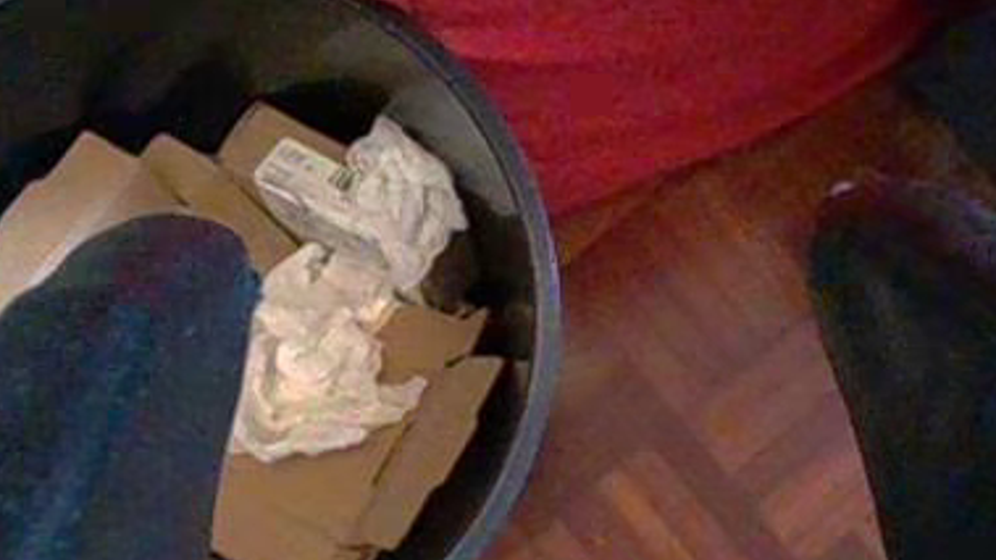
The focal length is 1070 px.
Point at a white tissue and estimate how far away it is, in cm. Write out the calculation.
Pixel: (314, 398)
Edges: (322, 450), (354, 260)
Size in pixels = √((354 - 322)² + (450 - 260)²) = 193 px
Physical size ≈ 9.8 cm
Depth = focal length · physical size / size in pixels = 1070 · 9.8 / 193 = 54.3 cm
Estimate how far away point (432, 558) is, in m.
0.419
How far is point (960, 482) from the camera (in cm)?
7.5
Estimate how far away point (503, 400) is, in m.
0.479
